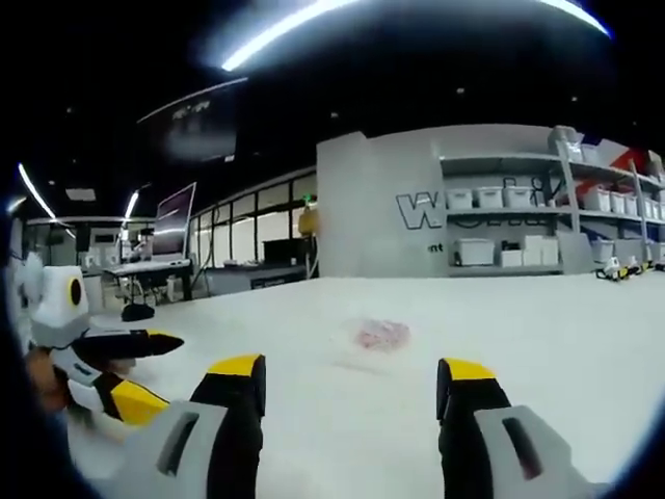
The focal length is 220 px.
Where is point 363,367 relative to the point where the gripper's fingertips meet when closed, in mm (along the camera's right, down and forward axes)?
(10, 75, 112)

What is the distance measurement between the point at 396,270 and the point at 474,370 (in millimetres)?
2973

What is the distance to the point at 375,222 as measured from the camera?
3.072 metres

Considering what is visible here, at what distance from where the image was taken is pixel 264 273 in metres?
2.428

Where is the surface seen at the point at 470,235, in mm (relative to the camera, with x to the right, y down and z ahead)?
(1661, -309, 2573)

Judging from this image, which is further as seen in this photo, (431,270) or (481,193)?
(431,270)

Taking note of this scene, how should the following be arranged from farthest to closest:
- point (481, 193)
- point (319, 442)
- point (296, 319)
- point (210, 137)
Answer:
1. point (481, 193)
2. point (210, 137)
3. point (296, 319)
4. point (319, 442)

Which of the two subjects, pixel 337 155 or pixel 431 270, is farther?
pixel 337 155

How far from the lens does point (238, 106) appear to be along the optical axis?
54.4cm

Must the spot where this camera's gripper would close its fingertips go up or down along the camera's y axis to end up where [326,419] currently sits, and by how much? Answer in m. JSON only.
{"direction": "down", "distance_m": 0.079}

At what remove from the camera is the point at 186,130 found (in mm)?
514

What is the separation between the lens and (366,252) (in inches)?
123.19

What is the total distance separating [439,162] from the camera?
2066mm

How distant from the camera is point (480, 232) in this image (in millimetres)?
2510

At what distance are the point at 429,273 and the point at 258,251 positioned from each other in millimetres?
3716

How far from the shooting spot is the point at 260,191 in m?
4.729

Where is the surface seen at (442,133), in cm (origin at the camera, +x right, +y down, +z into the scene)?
(142.8, -185.1, 262.5)

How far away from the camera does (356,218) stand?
3.151m

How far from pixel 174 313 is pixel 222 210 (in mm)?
5785

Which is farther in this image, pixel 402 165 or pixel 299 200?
pixel 299 200

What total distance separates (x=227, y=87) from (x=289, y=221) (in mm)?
3989

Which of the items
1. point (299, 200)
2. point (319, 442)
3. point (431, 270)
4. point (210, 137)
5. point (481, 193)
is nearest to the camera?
point (319, 442)

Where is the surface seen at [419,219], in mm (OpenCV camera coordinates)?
(1007, -530, 2842)

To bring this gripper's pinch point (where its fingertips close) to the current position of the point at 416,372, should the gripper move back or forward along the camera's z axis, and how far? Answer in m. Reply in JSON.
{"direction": "forward", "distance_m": 0.087}

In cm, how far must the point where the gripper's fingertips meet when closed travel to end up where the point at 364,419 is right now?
7.9

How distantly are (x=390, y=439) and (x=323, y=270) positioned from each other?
10.669ft

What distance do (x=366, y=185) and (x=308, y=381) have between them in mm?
3151
